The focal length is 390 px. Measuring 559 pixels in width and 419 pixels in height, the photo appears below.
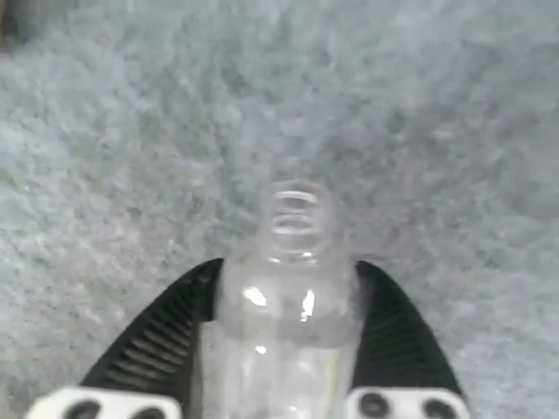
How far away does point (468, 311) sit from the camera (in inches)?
5.63

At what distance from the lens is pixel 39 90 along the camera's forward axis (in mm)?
118

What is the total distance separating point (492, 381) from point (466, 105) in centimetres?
11.4

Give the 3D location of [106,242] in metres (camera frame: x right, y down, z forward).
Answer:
(-0.064, 0.011, 0.140)

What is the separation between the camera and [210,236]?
13.6cm

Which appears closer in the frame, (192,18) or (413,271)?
(192,18)

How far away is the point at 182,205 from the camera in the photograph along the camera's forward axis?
132 millimetres

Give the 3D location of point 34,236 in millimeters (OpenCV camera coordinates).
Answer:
(-90, 10, 141)

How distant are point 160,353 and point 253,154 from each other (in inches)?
2.43

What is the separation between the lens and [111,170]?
0.419ft

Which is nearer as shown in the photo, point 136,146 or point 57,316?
point 136,146

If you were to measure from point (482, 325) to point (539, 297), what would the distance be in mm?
21

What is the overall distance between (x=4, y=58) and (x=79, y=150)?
0.106ft

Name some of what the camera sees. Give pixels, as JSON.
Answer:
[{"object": "clear bottle", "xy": [294, 223]}]

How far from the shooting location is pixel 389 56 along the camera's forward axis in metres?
0.106

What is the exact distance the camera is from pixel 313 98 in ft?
0.369

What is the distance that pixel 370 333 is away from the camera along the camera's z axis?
0.099 m
